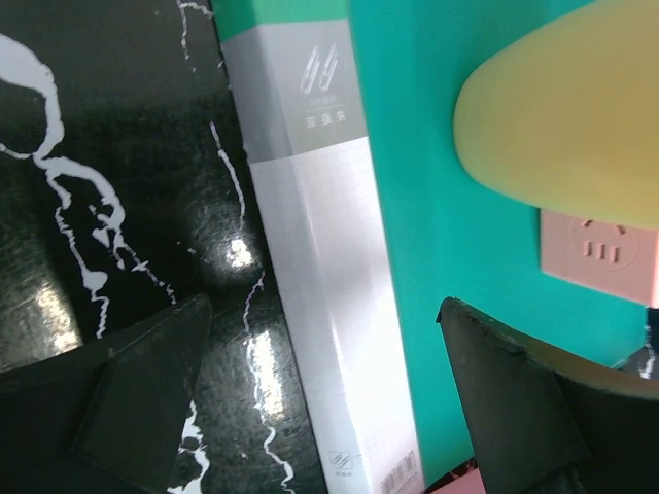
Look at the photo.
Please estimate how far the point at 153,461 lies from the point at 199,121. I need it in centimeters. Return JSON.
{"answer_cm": 10.8}
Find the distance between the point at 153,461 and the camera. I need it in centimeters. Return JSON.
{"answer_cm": 10.2}
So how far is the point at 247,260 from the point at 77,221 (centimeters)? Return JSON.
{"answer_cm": 5.9}
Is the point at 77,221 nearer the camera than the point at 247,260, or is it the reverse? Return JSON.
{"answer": "point at 77,221"}
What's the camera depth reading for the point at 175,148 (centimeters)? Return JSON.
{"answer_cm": 14.0}
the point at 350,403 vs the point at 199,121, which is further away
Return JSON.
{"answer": "point at 350,403"}
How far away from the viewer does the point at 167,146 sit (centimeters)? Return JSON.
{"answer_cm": 13.9}
